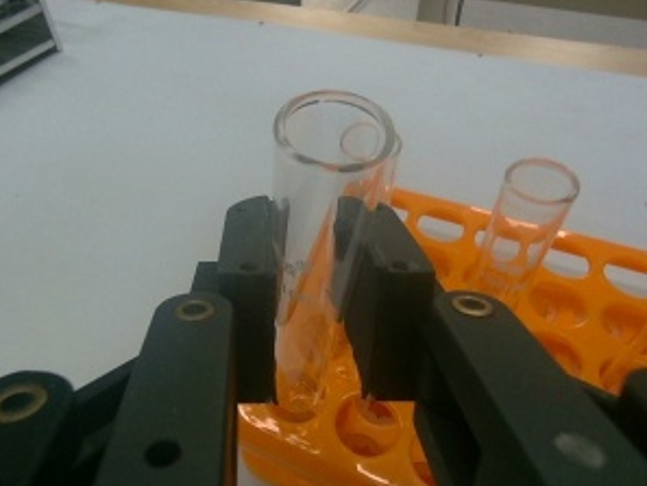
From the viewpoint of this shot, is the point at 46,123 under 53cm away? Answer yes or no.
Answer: Yes.
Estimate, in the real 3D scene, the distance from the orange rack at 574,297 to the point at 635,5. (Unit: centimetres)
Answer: Looks like 144.3cm.
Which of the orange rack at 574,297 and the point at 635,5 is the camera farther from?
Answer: The point at 635,5 is more distant.
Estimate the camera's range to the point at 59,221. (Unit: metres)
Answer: Approximately 0.258m.
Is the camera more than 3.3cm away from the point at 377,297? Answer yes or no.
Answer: Yes.
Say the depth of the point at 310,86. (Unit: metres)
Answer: Roughly 0.367m from the viewpoint.
